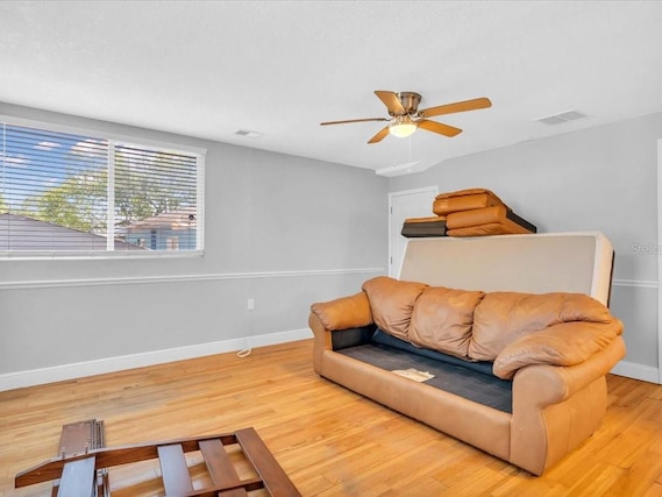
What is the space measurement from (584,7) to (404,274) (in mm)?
2516

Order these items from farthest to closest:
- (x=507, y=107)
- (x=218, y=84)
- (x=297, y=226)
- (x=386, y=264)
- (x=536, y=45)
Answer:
(x=386, y=264)
(x=297, y=226)
(x=507, y=107)
(x=218, y=84)
(x=536, y=45)

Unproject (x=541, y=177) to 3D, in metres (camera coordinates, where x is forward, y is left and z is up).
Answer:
(4.11, -2.20, 0.74)

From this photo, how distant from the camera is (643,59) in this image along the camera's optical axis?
2.41 meters

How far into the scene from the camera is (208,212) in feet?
13.3

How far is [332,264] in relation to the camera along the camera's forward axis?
5195 mm

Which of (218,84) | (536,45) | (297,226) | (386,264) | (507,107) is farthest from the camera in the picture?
(386,264)

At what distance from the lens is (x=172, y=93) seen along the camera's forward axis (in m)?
2.84

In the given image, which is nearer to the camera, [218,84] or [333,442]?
[333,442]

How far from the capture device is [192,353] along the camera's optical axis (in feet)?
12.9

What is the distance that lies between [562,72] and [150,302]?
12.7ft

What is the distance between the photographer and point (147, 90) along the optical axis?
2776 millimetres

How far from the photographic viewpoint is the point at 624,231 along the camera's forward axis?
3556 mm

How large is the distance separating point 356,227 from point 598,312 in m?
3.45

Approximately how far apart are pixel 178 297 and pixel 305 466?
241 cm

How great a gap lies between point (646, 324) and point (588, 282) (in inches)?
47.5

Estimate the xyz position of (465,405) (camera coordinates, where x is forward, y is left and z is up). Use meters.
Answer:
(2.24, -0.77, -0.90)

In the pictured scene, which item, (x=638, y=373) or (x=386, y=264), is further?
(x=386, y=264)

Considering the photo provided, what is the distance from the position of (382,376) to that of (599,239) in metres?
1.90

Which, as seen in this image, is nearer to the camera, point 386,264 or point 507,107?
point 507,107

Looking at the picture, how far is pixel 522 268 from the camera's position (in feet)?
10.4

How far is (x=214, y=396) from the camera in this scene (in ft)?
9.70

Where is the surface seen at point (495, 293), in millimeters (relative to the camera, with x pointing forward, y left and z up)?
(2857, -1199, -333)
